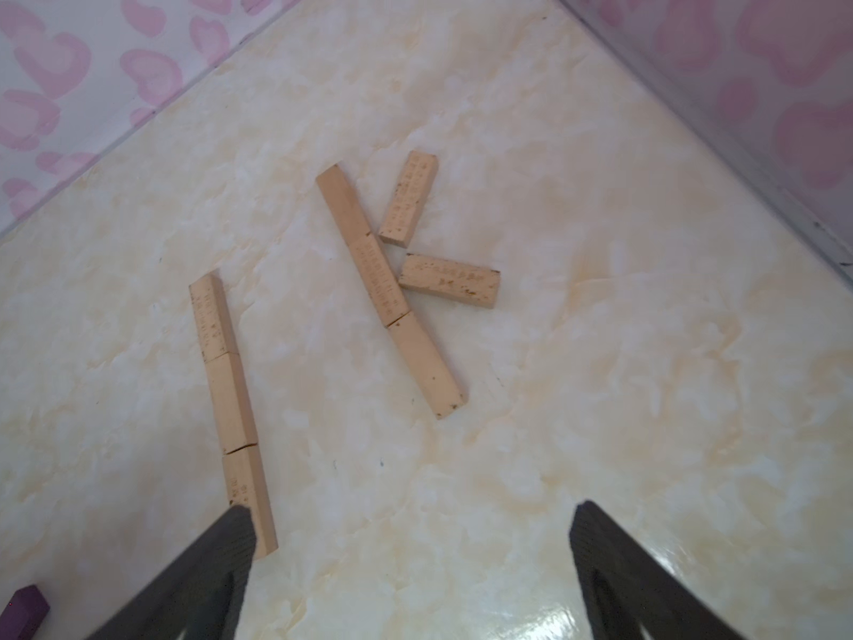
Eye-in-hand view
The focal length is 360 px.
Question: In pixel coordinates with the origin at the top-left and y increasing downward, which has the smaller y value: the wooden block near x=422, y=163 or the plain wood block near x=443, y=394?
Answer: the wooden block

Question: If the photo is cropped starting at the upper edge, would the plain wood block near x=443, y=394 be removed before the wooden block near x=422, y=163?
Answer: no

